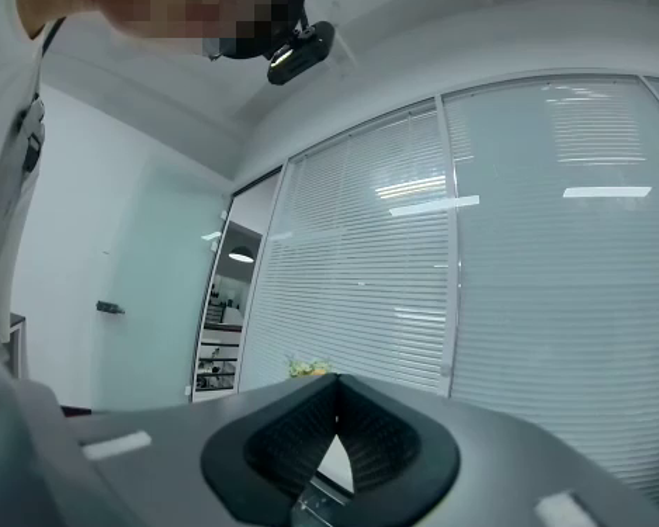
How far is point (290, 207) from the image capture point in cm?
133.1

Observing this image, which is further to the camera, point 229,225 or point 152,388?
point 229,225

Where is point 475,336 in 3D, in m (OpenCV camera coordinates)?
(0.419, 0.207, 0.514)

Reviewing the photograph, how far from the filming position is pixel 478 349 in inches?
19.58

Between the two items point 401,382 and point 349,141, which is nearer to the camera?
point 401,382

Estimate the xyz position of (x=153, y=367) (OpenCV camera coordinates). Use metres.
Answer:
(-1.546, 0.887, 1.436)

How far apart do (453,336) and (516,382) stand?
8.79 inches

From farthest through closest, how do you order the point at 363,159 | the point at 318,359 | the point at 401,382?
1. the point at 363,159
2. the point at 318,359
3. the point at 401,382

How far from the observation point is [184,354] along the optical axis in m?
1.654

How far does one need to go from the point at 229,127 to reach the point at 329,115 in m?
1.556

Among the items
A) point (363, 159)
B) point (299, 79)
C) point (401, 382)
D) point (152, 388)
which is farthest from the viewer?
point (299, 79)

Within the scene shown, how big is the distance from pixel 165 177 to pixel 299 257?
1.676 m

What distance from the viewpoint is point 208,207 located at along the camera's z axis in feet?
6.402

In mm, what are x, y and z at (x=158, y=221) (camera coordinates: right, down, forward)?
(-1525, -388, 1598)

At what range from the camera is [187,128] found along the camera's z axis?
6.041 feet

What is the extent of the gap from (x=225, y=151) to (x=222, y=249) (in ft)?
3.728

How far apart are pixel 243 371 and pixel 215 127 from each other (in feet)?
8.336

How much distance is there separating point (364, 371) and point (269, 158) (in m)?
1.836

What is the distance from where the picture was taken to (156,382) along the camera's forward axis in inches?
55.98

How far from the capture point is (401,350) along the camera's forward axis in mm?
650

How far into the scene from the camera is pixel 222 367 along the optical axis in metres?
2.253

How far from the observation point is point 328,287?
36.86 inches

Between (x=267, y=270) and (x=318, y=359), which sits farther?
(x=267, y=270)
